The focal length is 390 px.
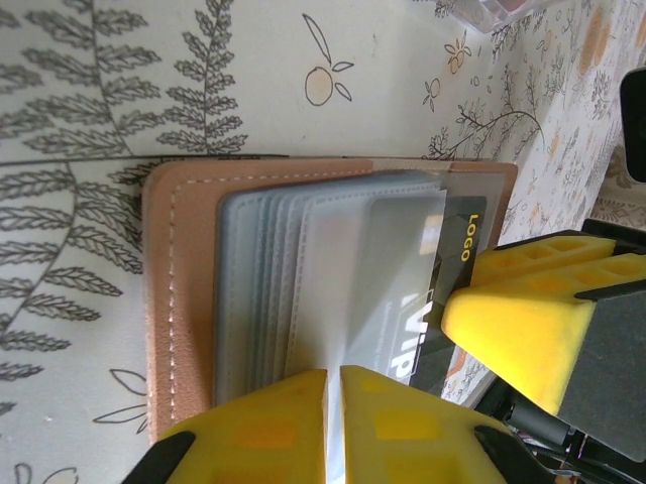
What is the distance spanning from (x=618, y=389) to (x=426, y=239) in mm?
68

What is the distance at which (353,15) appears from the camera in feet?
0.277

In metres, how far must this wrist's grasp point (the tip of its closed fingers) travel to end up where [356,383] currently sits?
0.015

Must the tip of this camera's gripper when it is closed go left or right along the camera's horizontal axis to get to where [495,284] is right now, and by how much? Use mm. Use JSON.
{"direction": "right", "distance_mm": 51}

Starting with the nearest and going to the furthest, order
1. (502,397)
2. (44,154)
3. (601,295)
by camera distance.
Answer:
(44,154), (601,295), (502,397)

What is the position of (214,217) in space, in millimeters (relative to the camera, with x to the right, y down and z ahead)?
(-19, -4, 67)

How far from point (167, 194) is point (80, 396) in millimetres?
37

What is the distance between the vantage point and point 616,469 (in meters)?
0.324

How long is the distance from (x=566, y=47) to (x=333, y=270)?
0.214 meters

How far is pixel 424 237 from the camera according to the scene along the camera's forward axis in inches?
4.30

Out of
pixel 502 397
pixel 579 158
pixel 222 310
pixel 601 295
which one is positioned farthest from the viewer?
pixel 502 397

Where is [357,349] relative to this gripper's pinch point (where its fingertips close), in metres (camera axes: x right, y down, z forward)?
(0.006, -0.007, 0.009)

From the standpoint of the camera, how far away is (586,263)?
124 millimetres

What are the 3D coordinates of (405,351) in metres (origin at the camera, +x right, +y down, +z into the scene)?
(0.024, 0.033, 0.120)

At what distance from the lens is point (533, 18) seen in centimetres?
16.3

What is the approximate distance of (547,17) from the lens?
17.5 centimetres

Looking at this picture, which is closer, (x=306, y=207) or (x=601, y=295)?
(x=306, y=207)

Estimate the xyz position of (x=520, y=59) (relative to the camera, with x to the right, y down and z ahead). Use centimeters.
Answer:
(8.3, -7.8, 16.7)

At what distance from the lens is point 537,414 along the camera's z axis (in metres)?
0.379

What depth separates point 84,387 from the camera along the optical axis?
0.064m

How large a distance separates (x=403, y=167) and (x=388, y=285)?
35 mm

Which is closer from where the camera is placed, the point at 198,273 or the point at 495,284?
the point at 198,273

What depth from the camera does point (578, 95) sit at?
271 millimetres

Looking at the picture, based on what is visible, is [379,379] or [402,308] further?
[402,308]

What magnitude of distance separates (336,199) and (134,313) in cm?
4.3

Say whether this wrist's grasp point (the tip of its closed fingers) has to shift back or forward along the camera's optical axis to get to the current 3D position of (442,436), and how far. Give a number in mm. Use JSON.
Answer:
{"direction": "back", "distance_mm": 32}

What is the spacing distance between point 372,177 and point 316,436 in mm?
58
